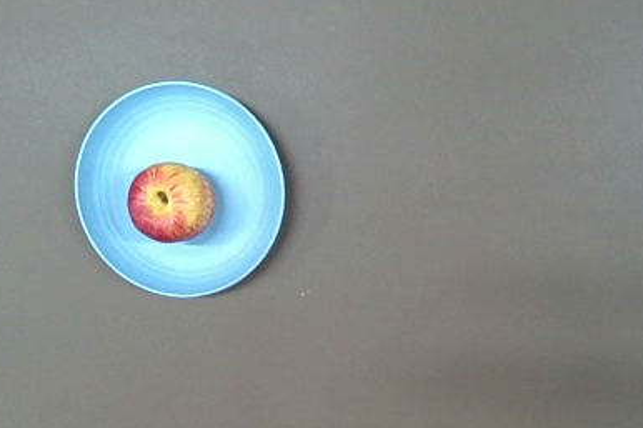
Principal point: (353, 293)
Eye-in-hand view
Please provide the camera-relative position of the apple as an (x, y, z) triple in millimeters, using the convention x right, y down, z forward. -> (-159, -86, 565)
